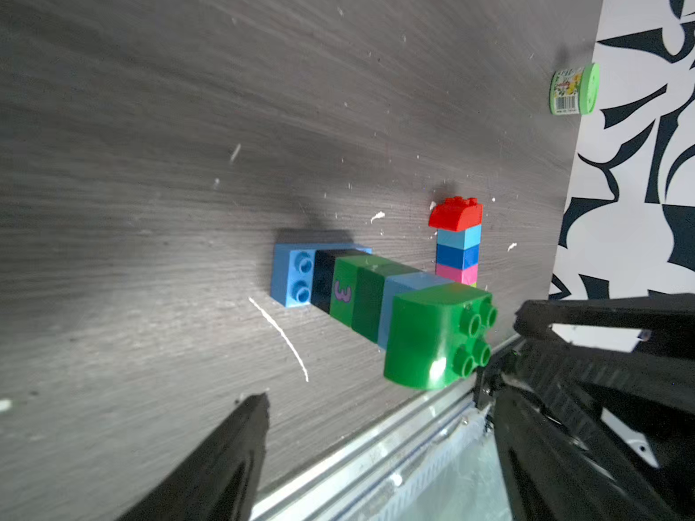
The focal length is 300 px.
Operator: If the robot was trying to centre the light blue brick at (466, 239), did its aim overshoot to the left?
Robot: yes
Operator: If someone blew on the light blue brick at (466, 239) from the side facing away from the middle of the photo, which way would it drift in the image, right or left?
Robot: left
